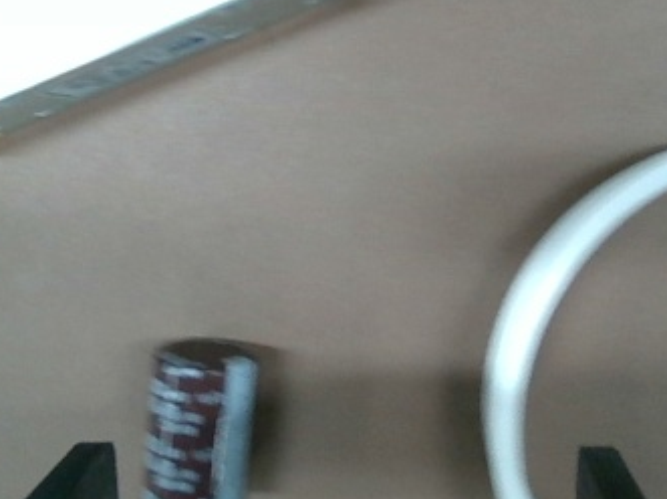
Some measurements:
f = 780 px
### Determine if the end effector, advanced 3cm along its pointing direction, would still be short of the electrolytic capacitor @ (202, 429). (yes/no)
Yes.

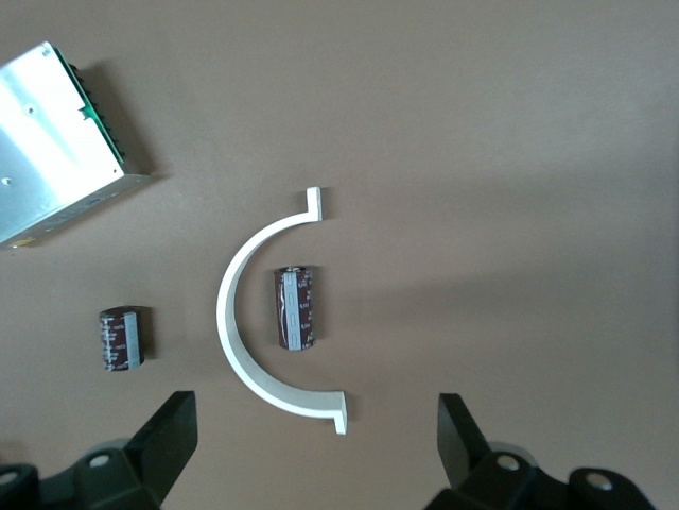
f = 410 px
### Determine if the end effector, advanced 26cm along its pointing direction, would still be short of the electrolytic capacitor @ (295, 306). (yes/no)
No.

